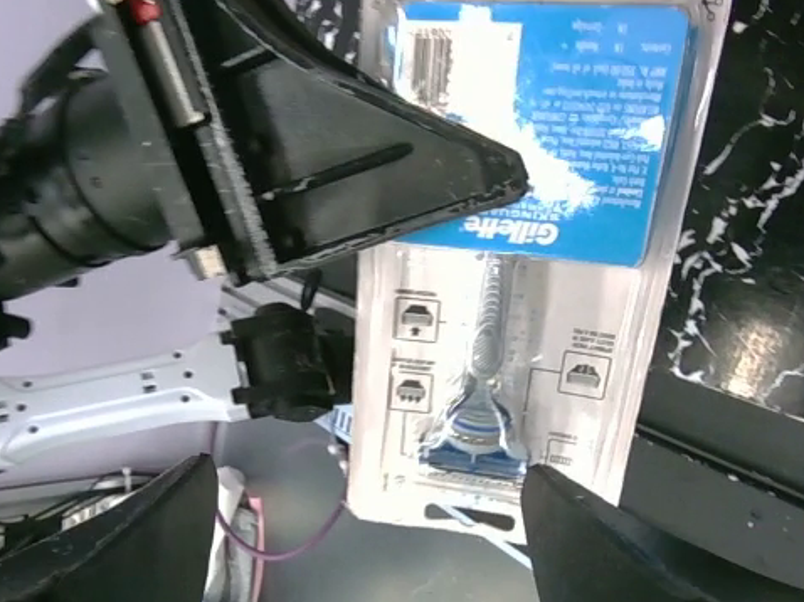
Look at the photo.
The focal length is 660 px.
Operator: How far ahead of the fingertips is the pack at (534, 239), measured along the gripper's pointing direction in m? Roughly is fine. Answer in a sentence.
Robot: Projected onto the approach axis, the distance from the fingertips to the pack at (534, 239) comes to 0.08 m.
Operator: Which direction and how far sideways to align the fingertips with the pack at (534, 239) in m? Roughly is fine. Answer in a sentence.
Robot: The lateral offset of the pack at (534, 239) from the gripper fingertips is 0.05 m to the right.
